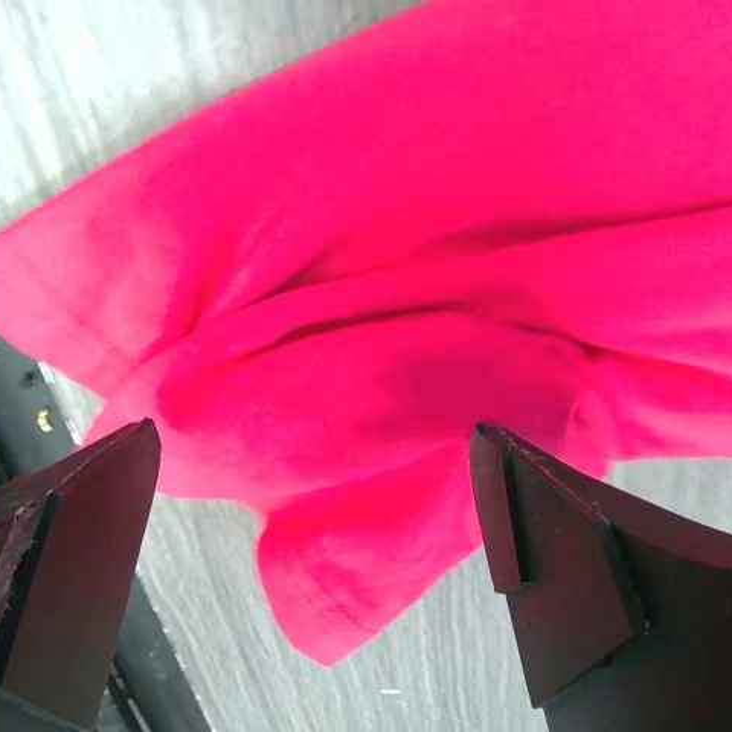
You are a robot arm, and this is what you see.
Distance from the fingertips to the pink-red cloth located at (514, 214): 84 millimetres.
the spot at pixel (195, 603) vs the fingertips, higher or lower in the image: Lower.
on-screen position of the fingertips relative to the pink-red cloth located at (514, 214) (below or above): Below.
